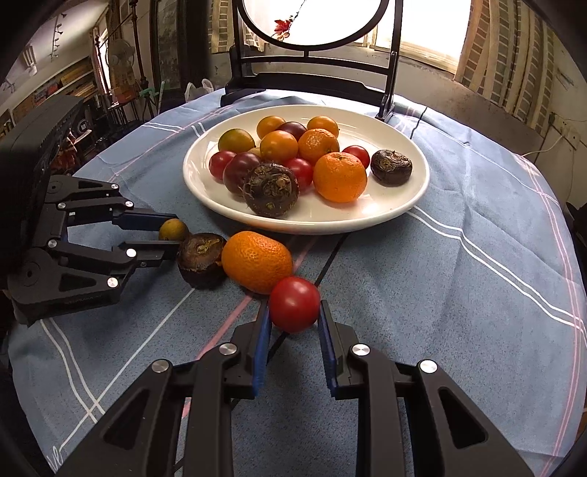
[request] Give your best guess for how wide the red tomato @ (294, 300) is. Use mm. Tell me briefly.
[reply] Around 26 mm, I'd say.
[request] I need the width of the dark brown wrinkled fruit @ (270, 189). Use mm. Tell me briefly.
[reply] 41 mm wide.
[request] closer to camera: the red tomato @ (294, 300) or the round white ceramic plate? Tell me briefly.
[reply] Pretty sure it's the red tomato.
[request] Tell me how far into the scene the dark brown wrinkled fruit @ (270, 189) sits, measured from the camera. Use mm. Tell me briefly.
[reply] 158 mm from the camera.
